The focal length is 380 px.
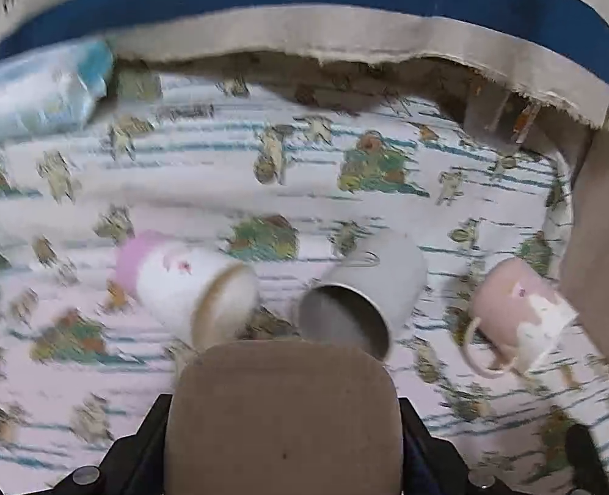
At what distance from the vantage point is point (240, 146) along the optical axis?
1.036ft

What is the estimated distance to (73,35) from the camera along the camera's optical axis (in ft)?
0.935

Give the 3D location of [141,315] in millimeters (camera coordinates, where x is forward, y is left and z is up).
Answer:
(310, 146, -58)

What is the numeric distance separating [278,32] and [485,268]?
376mm

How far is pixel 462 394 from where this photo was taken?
28.9 cm

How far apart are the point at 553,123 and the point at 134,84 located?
0.529 metres

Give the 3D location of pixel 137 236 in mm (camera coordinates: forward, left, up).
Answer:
(299, 141, 12)

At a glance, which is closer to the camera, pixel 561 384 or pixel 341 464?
pixel 341 464

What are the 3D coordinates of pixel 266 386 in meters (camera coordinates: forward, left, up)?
(0.090, 0.010, -0.035)

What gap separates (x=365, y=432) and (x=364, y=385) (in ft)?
0.040

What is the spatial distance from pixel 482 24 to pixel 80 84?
371 mm

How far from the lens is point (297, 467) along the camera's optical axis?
0.078m

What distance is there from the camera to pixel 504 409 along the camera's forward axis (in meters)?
0.279

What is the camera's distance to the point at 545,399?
0.292 meters

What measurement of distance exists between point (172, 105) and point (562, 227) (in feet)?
1.635

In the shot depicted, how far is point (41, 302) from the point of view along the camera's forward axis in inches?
11.78

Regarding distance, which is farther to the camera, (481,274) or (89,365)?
(481,274)

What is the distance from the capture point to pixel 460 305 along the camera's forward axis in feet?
1.298

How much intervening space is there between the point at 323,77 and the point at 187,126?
7.56 inches

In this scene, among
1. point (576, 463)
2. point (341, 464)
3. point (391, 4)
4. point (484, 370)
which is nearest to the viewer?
point (341, 464)

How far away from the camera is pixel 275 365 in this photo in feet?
0.308

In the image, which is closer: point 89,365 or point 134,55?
point 89,365

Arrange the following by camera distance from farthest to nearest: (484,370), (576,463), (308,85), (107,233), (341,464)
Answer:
(308,85), (107,233), (484,370), (576,463), (341,464)
